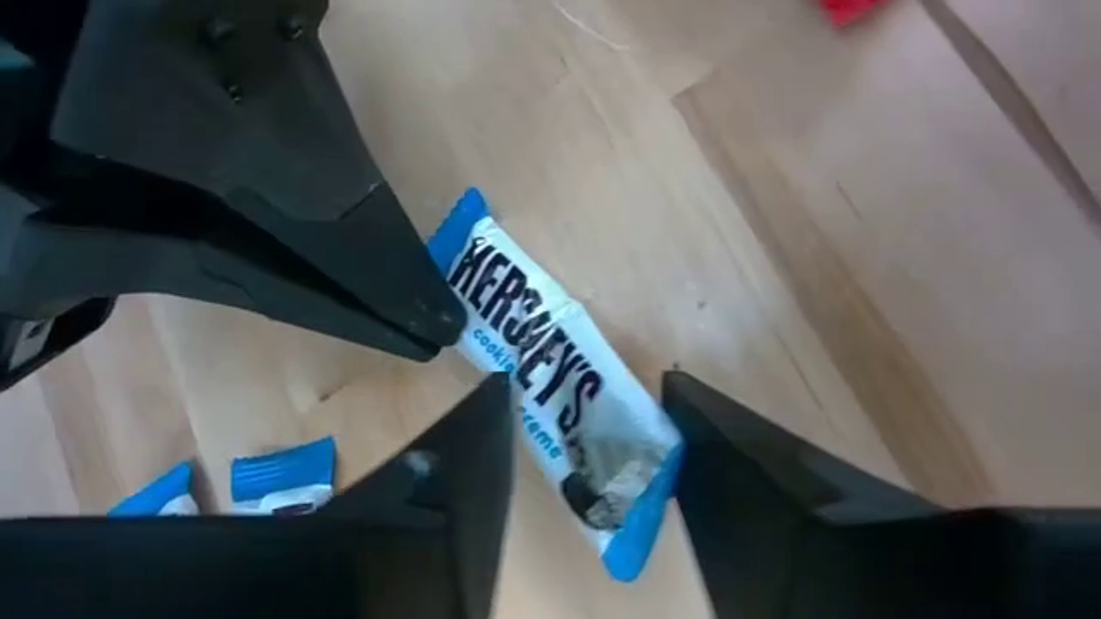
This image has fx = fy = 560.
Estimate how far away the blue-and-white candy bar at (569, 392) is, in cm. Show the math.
Physical size: about 8.3 cm
Edges: (449, 214), (661, 527)
Apparent size = sqrt((661 - 449)^2 + (527 - 214)^2) = 378 px
Distance = focal length * physical size / apparent size = 560 * 8.3 / 378 = 12.3 cm
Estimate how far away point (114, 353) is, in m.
0.202
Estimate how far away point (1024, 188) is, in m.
0.091
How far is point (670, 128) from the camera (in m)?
0.116
